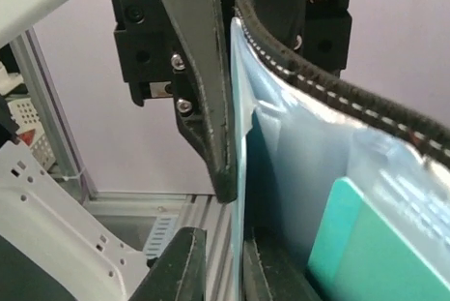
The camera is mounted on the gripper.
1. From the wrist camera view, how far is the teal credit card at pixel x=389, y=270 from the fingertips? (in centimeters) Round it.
4 centimeters
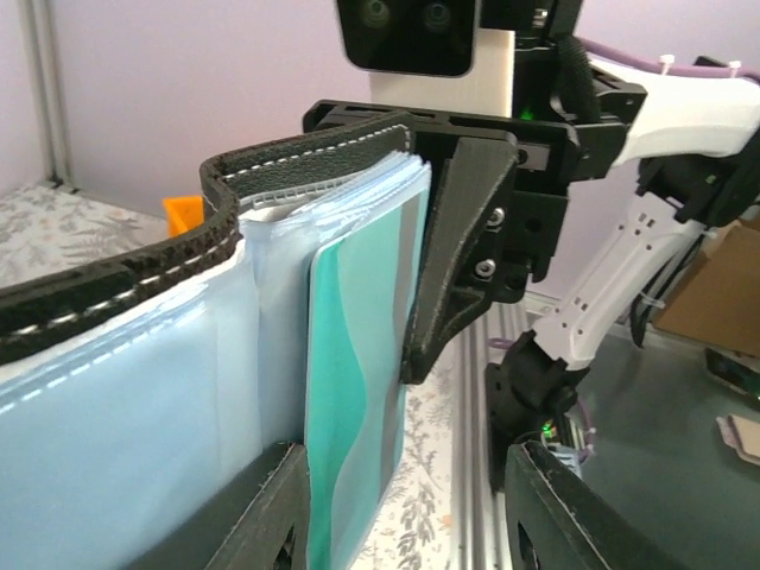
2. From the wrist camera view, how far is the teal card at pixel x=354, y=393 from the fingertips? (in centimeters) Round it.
2 centimeters
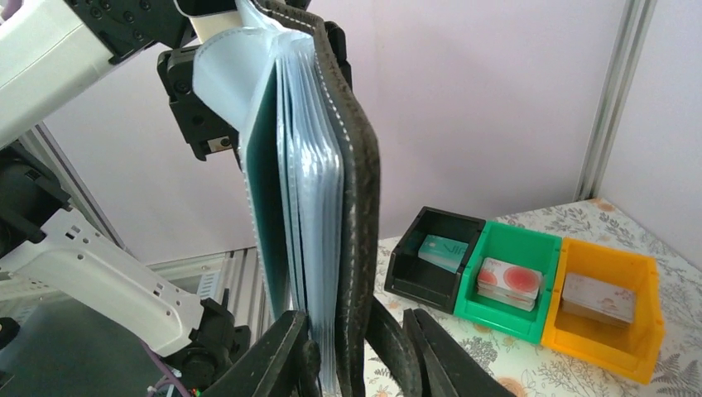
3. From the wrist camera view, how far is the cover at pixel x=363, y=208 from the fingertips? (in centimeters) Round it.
4 centimeters
